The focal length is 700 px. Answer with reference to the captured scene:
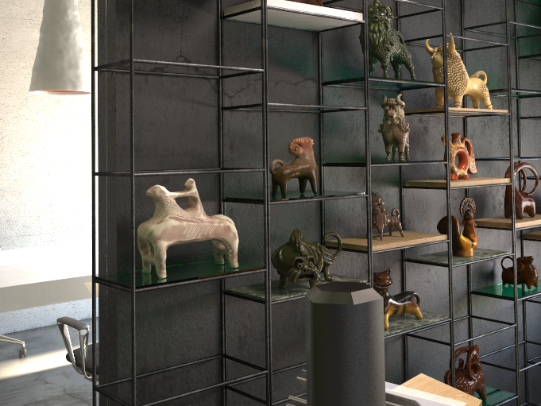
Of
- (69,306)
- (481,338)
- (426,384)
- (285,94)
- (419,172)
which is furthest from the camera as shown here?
(481,338)

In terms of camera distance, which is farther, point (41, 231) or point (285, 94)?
point (285, 94)

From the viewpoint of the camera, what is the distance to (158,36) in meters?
2.41

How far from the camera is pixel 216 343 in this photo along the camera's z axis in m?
2.63

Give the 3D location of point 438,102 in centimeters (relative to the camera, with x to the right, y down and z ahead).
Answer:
(78, -47, 321)

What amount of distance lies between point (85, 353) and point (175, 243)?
0.48 m

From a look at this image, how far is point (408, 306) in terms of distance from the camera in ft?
9.78

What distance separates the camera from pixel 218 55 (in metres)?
2.56

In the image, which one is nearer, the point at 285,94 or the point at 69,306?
the point at 69,306

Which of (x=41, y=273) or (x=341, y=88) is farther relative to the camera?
(x=341, y=88)

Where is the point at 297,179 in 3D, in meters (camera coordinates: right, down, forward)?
(0.11, -0.09, 2.83)

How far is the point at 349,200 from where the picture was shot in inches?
119

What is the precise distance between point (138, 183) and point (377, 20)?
117cm

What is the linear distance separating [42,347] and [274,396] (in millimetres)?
929

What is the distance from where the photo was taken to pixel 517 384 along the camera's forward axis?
3385mm

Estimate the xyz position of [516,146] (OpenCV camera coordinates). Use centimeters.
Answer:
(137, -31, 381)

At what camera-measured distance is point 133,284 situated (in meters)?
2.11

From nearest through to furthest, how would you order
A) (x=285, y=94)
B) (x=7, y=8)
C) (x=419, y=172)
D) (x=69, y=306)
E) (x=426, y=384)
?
(x=7, y=8)
(x=69, y=306)
(x=426, y=384)
(x=285, y=94)
(x=419, y=172)

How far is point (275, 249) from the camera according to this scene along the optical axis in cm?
278

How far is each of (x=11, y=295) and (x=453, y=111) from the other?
1.88 metres

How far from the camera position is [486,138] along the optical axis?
11.9ft

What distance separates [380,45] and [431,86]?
0.36 metres

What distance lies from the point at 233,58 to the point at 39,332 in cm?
114
